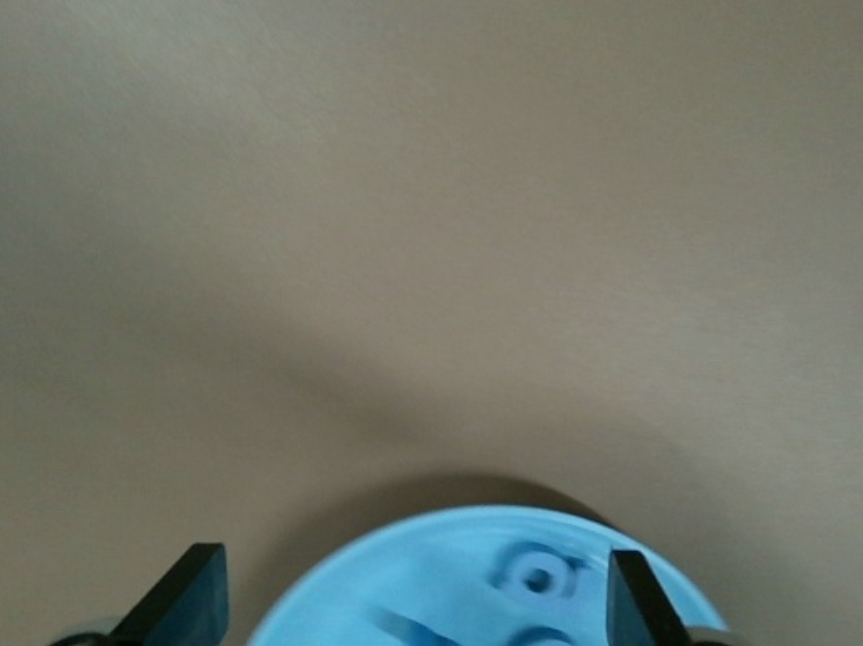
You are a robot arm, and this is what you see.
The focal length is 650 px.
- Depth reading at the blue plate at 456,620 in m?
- Close to 0.252 m.
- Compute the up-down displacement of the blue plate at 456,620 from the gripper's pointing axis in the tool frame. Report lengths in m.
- Jog 0.056 m down.
